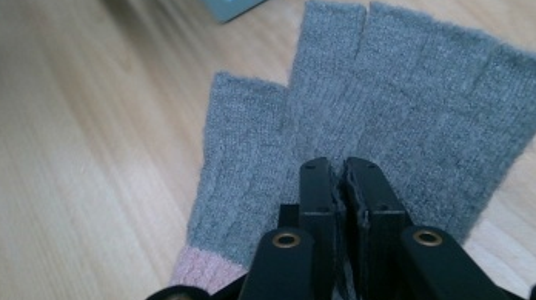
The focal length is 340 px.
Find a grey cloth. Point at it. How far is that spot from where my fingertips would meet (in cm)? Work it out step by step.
Where the fingertips would meet: pixel (335, 180), depth ≈ 11.2 cm
Grey cloth: pixel (421, 97), depth ≈ 10.2 cm
Ahead = object depth − fingertip depth = 10.2 − 11.2 = -1.0 cm
Right of the fingertips ≈ 2.5 cm
Down from the fingertips ≈ -2.6 cm
Total distance = √(ahead² + right² + down²) = √((-1.0)² + 2.5² + (-2.6)²) = 3.7 cm
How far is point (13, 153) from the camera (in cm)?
19.9
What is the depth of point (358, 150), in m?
0.102
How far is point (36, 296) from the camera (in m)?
0.171
